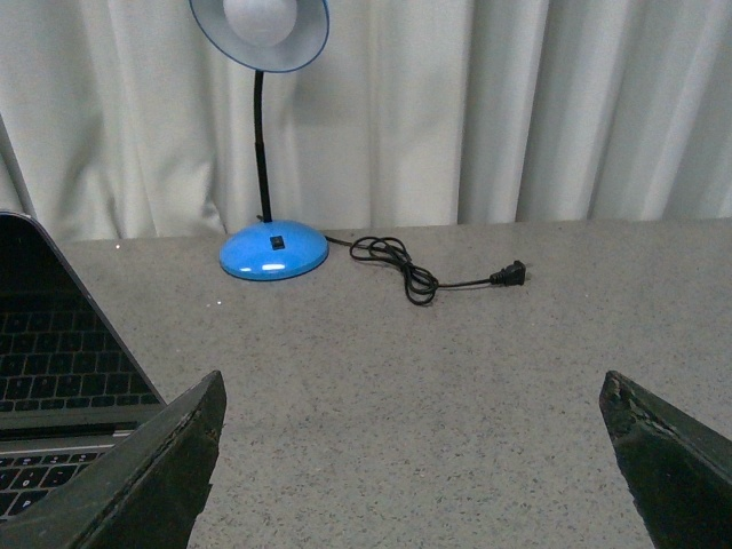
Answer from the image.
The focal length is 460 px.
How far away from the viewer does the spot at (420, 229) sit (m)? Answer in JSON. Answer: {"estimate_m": 0.678}
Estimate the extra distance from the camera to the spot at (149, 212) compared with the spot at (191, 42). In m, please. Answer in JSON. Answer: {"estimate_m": 0.124}
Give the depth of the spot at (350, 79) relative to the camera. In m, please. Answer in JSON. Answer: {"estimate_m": 0.576}
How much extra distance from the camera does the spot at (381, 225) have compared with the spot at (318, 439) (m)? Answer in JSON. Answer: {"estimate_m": 0.351}
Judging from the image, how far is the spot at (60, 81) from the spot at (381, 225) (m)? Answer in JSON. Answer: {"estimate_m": 0.456}
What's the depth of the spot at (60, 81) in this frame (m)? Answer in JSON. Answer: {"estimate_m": 0.562}
